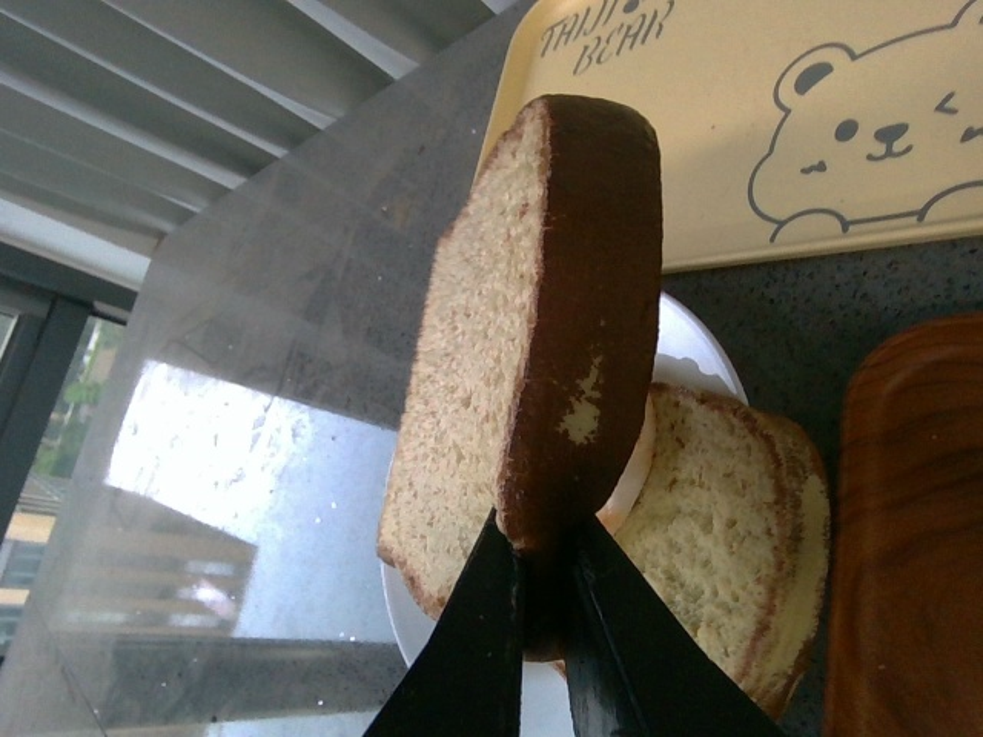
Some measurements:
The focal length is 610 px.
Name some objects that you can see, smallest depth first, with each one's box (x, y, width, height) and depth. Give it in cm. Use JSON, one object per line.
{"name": "brown wooden tray", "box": [825, 313, 158, 424], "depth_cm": 16.9}
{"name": "yellow bear tray", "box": [484, 0, 499, 270], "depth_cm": 25.6}

